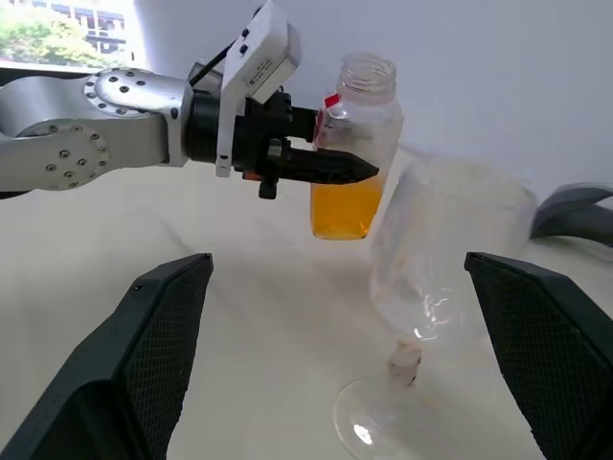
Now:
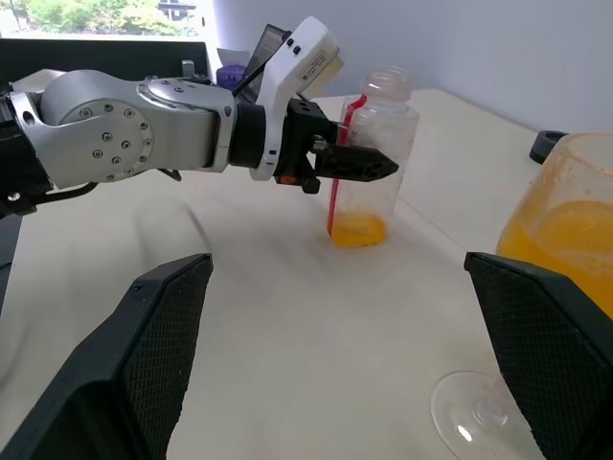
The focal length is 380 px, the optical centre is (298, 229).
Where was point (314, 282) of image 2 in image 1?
[227, 304]
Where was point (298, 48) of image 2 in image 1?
moved
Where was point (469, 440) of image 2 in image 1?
[367, 441]
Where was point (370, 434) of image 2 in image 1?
[273, 444]
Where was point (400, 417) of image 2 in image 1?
[303, 425]
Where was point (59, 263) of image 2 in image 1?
out of view
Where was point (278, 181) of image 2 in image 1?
moved
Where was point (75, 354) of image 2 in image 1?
on the gripper
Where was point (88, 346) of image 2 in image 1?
on the gripper
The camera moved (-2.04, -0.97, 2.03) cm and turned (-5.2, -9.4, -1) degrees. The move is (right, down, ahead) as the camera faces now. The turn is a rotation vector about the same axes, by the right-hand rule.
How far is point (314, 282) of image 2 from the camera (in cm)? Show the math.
In image 1: (227, 304)
Lens distortion: small
Without the rotation = (227, 304) rotated by (5.2, 9.4, 1) degrees = (290, 267)
Disparity in x = 290 - 314 = -24 px
Pixels from centre = 290 - 298 = -8 px
Depth = (focal length * move right - pixels from centre * move ahead) / disparity = (380 * (-2.04) - (-8) * 2.03) / (-24) = (-775.2 - (-16.24)) / (-24) = -758.96 / (-24) = 31.6 cm
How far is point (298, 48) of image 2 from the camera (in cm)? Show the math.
In image 1: it moved, so can't triangulate
Depth: about 25.3 cm
